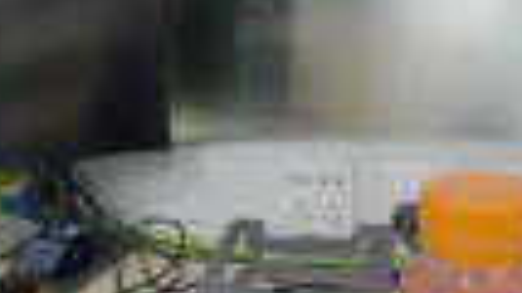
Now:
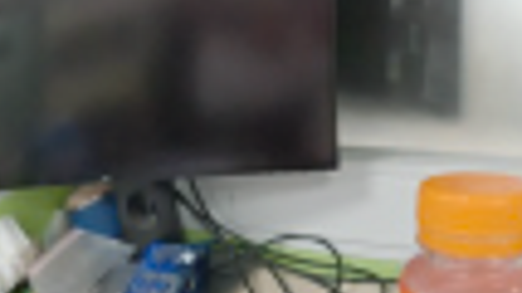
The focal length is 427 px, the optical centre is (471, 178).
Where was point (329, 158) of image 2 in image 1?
[161, 139]
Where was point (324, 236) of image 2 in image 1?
[175, 218]
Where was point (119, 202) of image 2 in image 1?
[34, 190]
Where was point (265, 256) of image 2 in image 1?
[134, 236]
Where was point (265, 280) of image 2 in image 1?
[132, 258]
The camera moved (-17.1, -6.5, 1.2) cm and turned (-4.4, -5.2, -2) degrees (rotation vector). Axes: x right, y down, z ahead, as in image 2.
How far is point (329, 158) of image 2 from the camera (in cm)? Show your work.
Match in image 1: (161, 139)
Lens distortion: too large to triangulate
Estimated depth: about 39.2 cm
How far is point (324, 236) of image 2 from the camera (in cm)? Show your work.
Match in image 1: (175, 218)
Lens distortion: too large to triangulate
Estimated depth: about 47.9 cm
